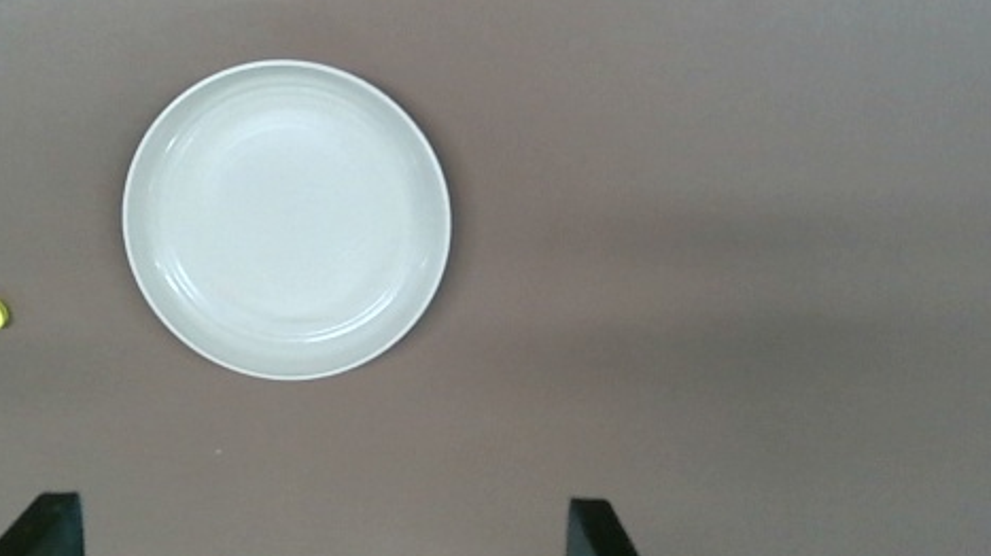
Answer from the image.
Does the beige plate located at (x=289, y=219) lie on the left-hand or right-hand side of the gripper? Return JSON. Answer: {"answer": "left"}
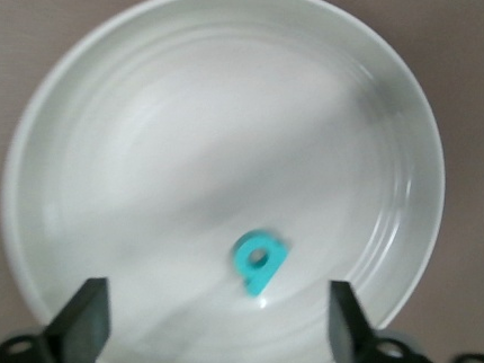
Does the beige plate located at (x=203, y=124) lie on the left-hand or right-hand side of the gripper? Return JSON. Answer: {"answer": "left"}
